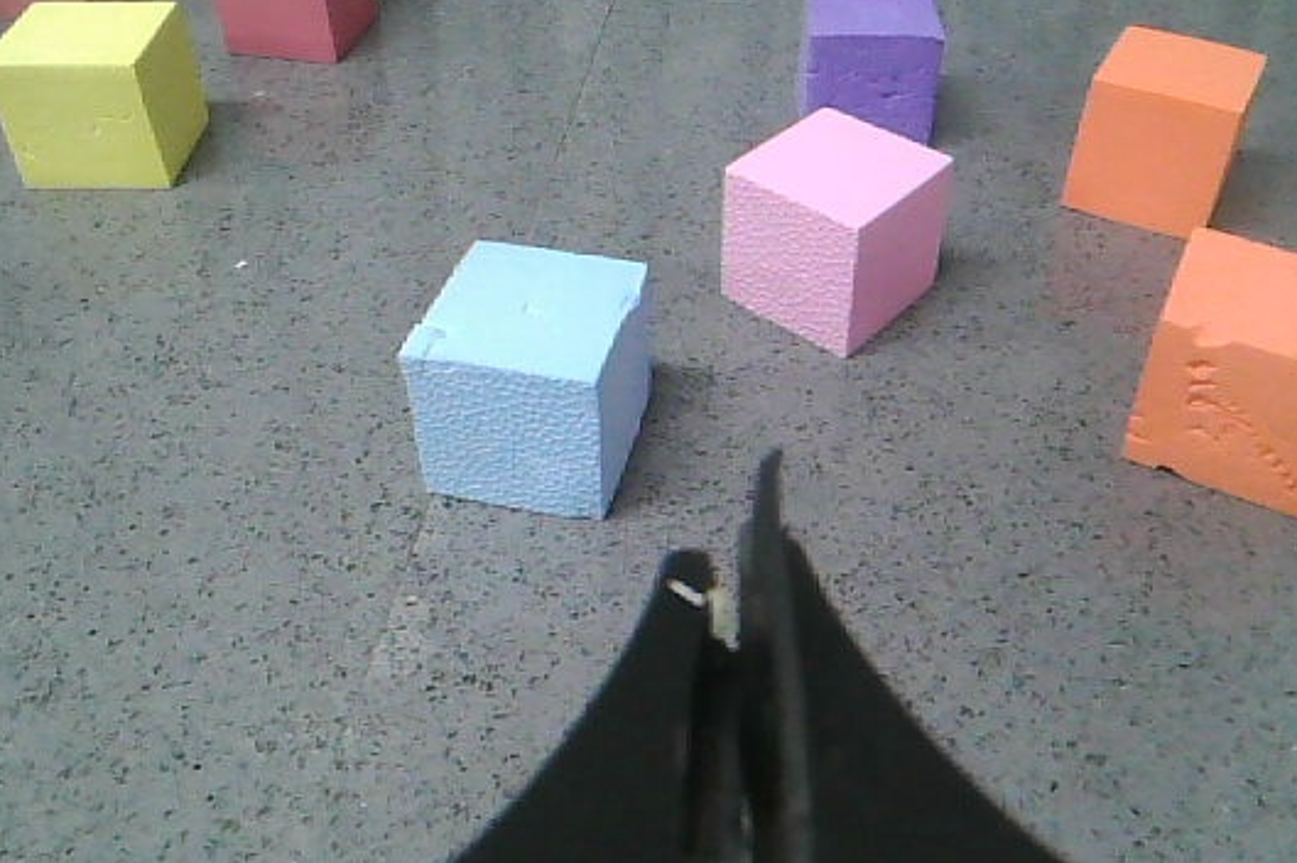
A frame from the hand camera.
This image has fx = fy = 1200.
Prompt: What's the actual width across the smooth block at (1165,116)?
Response: 6.0 cm

Prompt: Give me the direct distance from the pebbled block at (528,361) to the smooth block at (1165,116).
Response: 28.5 cm

Prompt: Which is closer: the pebbled block at (528,361), the smooth block at (1165,116)?
Response: the pebbled block

